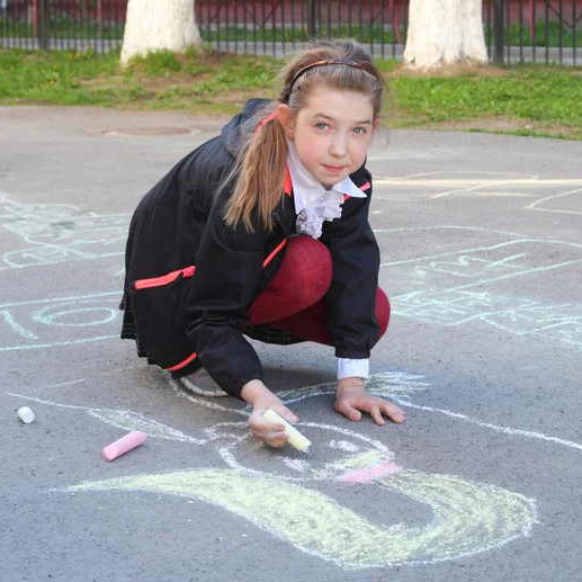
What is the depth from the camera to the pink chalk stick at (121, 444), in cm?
293.9
